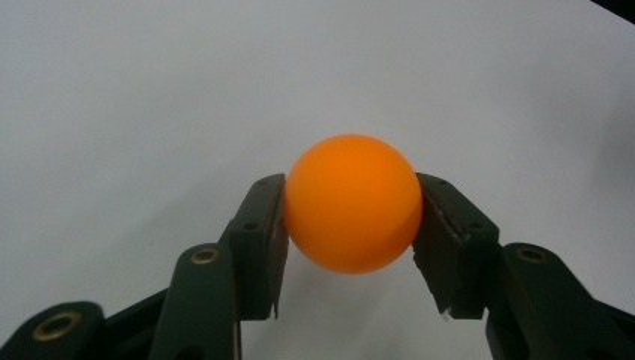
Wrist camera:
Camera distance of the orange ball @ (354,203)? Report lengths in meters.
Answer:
0.068 m
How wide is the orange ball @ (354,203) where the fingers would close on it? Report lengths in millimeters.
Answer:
33 mm
